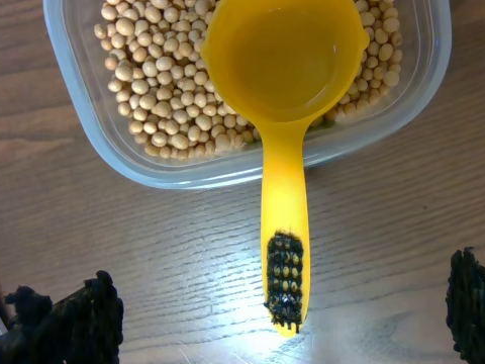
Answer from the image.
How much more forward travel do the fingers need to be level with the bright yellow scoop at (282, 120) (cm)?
6.5 centimeters ahead.

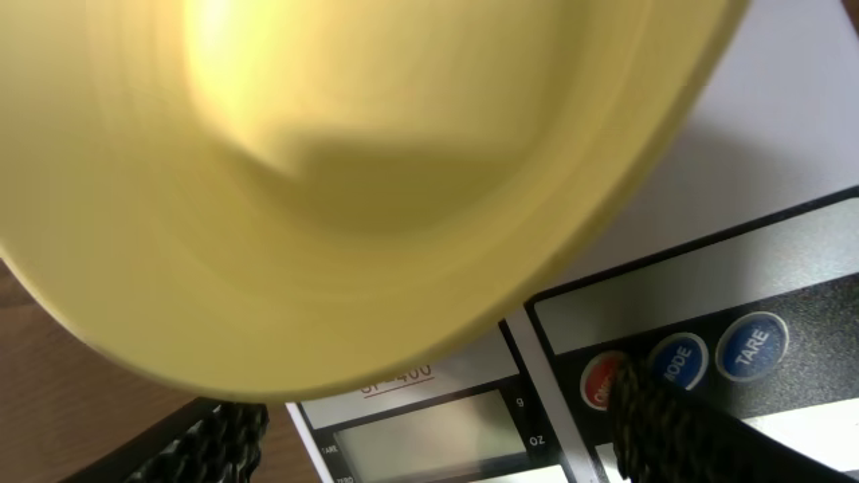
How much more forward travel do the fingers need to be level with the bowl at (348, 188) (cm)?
2.2 centimeters ahead.

